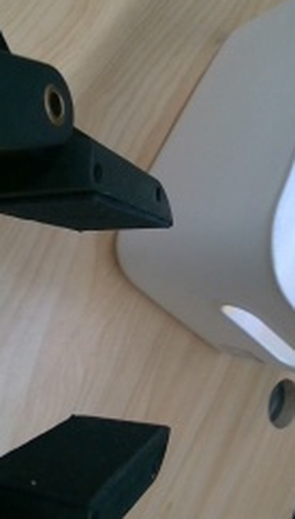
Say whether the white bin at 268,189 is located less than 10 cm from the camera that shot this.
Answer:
No
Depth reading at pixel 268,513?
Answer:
~43.4 cm
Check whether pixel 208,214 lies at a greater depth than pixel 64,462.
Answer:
Yes
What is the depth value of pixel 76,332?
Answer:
~31.4 cm
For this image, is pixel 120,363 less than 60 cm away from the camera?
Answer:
Yes
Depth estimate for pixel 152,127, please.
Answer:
~35.5 cm
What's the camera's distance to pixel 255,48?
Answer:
~32.6 cm
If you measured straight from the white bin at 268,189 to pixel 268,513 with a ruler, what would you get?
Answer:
~35.5 cm
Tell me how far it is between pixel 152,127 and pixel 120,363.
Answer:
~17.8 cm
